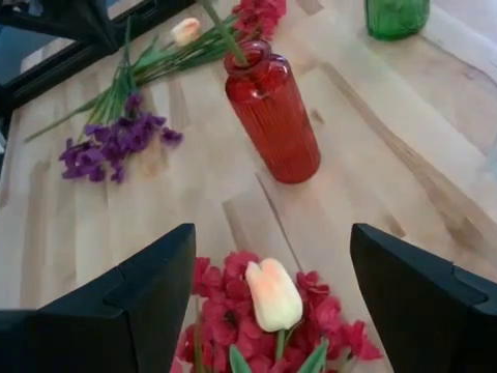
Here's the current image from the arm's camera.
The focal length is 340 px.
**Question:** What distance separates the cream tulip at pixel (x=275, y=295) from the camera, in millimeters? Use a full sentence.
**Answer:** The range from the camera to the cream tulip at pixel (x=275, y=295) is 207 millimeters.

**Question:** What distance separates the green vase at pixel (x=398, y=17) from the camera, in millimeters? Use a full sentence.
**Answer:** The range from the camera to the green vase at pixel (x=398, y=17) is 347 millimeters.

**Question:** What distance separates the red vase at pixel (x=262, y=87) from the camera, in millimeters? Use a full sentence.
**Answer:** The range from the camera to the red vase at pixel (x=262, y=87) is 236 millimeters.

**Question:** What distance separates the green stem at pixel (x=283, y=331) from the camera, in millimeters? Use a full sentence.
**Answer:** The range from the camera to the green stem at pixel (x=283, y=331) is 208 millimeters.

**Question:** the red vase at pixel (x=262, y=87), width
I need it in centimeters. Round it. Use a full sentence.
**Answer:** A gripper closing on the red vase at pixel (x=262, y=87) needs an opening of about 5 centimeters.

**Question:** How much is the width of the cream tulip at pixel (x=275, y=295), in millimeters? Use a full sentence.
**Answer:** The physical width of the cream tulip at pixel (x=275, y=295) comes out to 28 millimeters.

